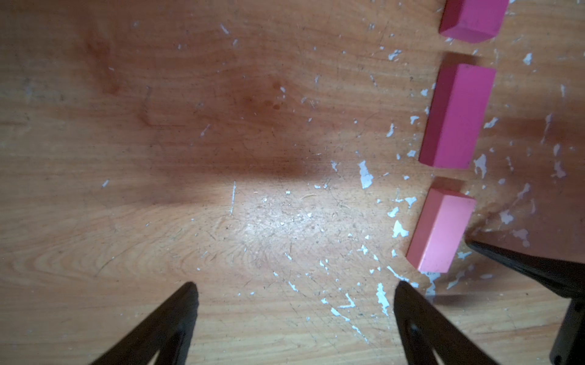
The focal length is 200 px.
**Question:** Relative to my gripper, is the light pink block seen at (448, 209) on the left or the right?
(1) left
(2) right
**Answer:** (2) right

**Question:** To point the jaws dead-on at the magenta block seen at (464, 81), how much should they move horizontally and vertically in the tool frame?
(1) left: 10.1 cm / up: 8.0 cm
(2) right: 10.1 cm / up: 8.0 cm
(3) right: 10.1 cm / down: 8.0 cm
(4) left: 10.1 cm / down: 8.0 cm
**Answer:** (2) right: 10.1 cm / up: 8.0 cm

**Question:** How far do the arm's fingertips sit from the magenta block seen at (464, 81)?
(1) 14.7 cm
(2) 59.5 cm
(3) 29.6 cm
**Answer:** (1) 14.7 cm

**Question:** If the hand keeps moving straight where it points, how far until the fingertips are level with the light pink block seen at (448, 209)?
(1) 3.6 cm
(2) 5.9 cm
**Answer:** (2) 5.9 cm

